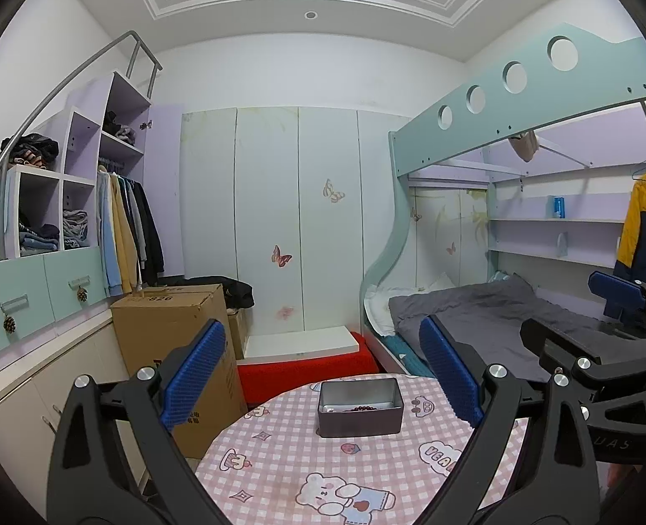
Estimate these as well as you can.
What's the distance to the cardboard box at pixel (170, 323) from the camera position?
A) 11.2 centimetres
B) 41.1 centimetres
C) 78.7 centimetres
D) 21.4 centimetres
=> C) 78.7 centimetres
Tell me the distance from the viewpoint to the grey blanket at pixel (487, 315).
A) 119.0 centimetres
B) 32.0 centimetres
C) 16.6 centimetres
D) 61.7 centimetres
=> A) 119.0 centimetres
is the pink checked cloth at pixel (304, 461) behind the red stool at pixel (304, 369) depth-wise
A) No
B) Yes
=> A) No
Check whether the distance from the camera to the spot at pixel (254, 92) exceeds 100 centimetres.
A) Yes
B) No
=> A) Yes
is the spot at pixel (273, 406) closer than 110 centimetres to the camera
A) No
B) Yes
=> B) Yes
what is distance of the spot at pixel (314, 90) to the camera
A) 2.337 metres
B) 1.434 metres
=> B) 1.434 metres
